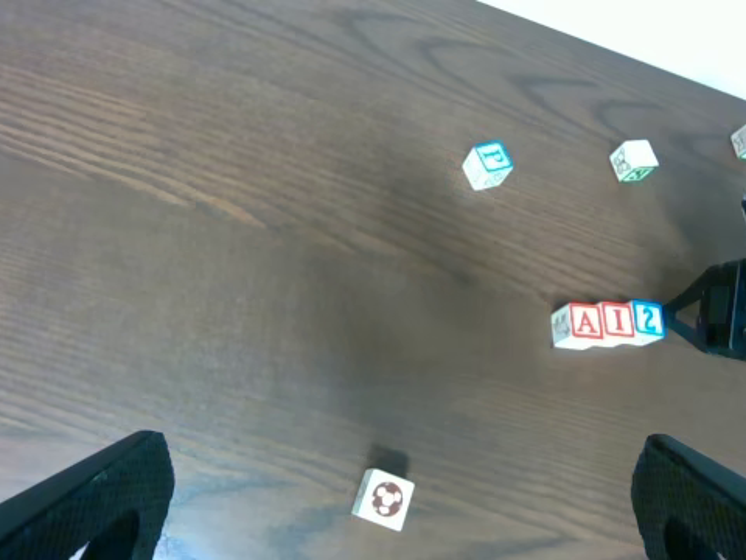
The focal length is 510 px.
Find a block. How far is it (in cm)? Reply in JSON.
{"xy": [386, 490], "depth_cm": 32.8}
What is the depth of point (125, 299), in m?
0.361
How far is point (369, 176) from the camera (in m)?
0.448
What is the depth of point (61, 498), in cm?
6.7
